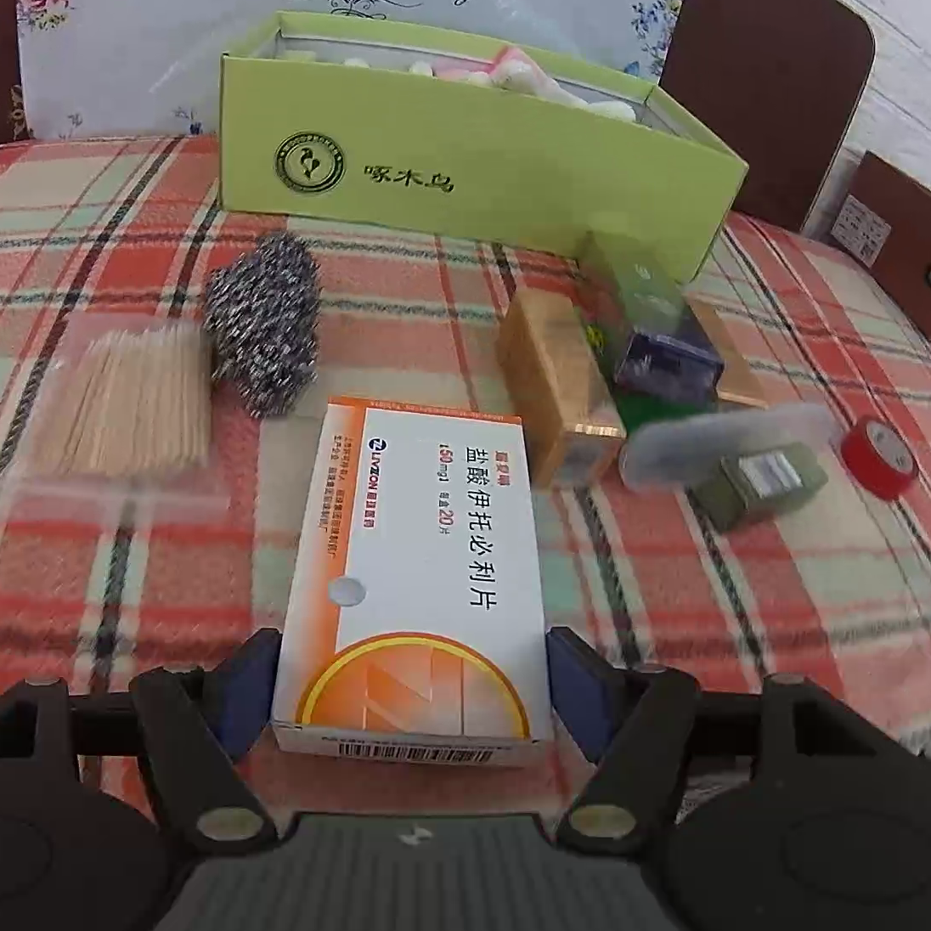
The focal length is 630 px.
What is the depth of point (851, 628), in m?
0.203
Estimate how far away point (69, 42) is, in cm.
31.4
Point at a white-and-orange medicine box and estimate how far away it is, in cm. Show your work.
Position in the image: (415, 617)
Edge pixels: (294, 572), (540, 596)
Size in pixels = sqrt((540 - 294)**2 + (596 - 572)**2) = 247 px
Actual size ~ 6.0 cm
Distance = focal length * actual size / size in pixels = 630 * 6.0 / 247 = 15.3 cm
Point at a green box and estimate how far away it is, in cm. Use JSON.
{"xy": [382, 143], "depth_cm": 27.6}
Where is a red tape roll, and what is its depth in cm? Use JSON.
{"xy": [873, 453], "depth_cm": 26.0}
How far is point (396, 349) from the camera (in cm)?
25.3
